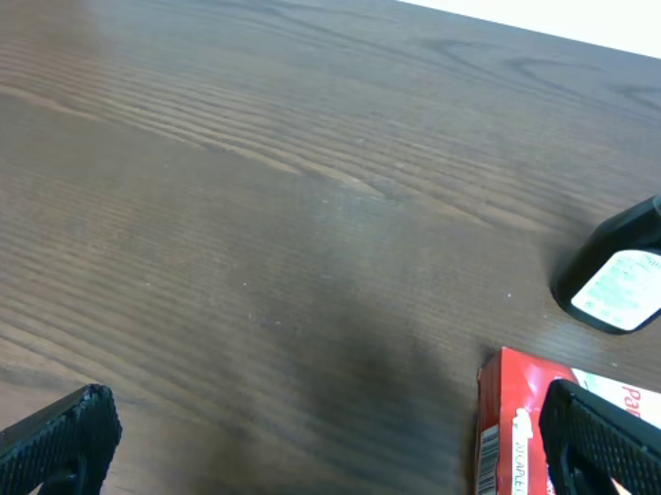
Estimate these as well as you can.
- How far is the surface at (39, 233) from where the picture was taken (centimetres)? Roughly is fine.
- It's roughly 26 centimetres from the lens.
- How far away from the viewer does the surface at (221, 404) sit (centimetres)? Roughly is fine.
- Around 21 centimetres.
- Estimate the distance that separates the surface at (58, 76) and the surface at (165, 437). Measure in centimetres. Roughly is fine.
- approx 32 centimetres
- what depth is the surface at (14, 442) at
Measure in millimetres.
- The depth is 67 millimetres.
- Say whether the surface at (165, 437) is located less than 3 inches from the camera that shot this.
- no
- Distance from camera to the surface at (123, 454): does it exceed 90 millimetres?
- yes
